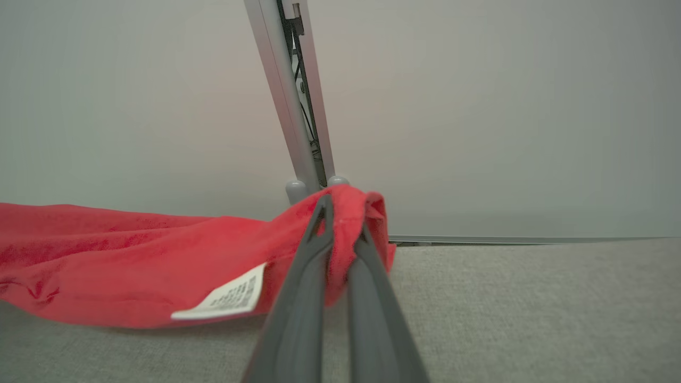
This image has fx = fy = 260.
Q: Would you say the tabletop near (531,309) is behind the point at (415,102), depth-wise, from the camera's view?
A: no
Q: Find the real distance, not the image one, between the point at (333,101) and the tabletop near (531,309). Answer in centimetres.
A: 32.0cm
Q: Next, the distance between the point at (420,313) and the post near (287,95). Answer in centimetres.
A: 32.6cm
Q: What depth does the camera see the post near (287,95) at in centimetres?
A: 37.7cm
